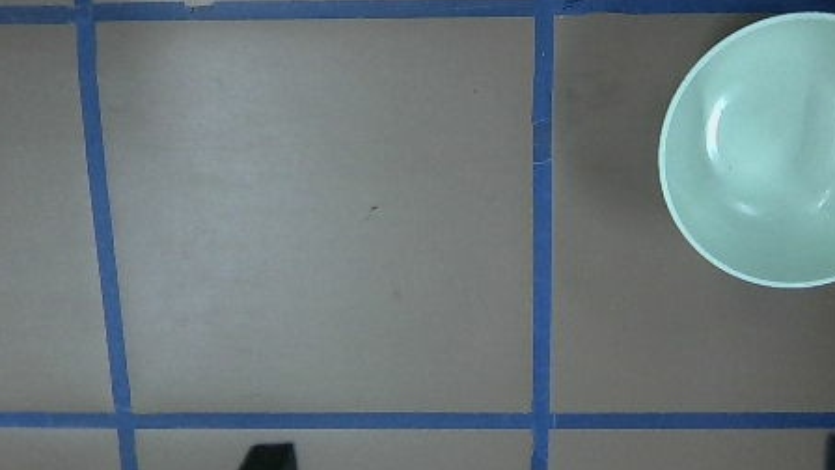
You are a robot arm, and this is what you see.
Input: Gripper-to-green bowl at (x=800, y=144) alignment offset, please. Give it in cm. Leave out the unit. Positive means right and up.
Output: (+15.1, +2.5)
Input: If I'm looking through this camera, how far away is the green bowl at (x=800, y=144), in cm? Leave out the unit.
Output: 46.0
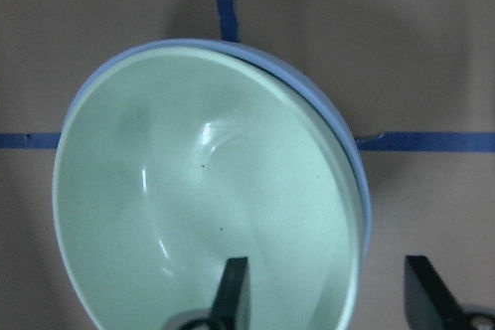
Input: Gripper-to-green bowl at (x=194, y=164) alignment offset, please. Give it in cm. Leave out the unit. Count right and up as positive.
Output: (-5.9, +2.7)
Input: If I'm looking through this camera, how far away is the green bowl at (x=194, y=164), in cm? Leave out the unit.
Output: 22.2
